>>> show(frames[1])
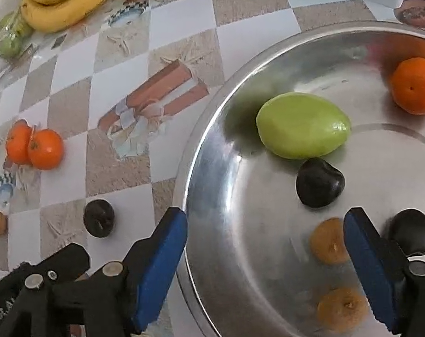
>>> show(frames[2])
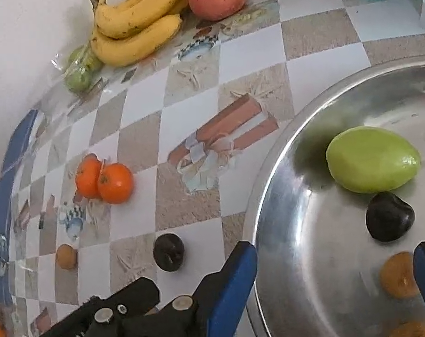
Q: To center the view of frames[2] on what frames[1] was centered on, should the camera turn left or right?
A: right
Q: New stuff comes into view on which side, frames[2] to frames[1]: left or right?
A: right
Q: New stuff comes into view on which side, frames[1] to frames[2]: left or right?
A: left
